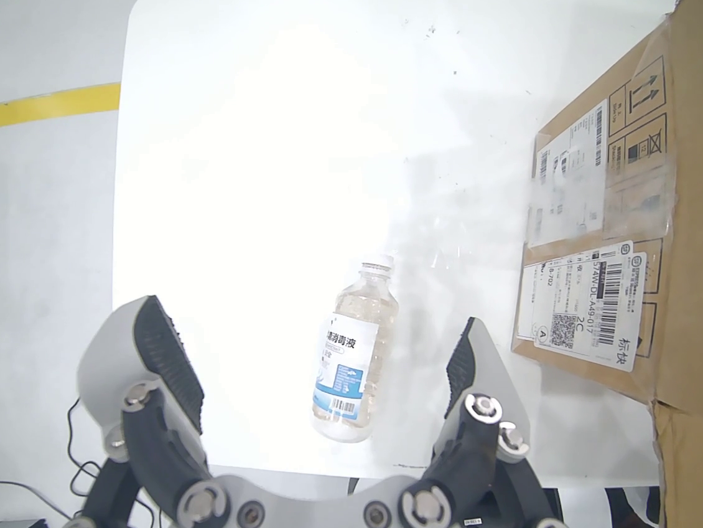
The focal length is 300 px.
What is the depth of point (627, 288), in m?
0.17
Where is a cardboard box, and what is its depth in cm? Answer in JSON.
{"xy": [631, 165], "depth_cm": 17.5}
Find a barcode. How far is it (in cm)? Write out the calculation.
Location: (603, 334)
Opposite edges: (603, 344), (612, 263)
Apparent size = sqrt((612 - 603)^2 + (344 - 263)^2) = 81 px
True size ≈ 5.5 cm
Depth = focal length * true size / apparent size = 300 * 5.5 / 81 = 20.4 cm
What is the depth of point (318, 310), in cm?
34.0
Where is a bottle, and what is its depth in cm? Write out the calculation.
Location: (357, 347)
Opposite edges: (335, 439), (378, 256)
Apparent size = sqrt((378 - 335)^2 + (439 - 256)^2) = 188 px
True size ≈ 17.9 cm
Depth = focal length * true size / apparent size = 300 * 17.9 / 188 = 28.6 cm
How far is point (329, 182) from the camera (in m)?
0.34
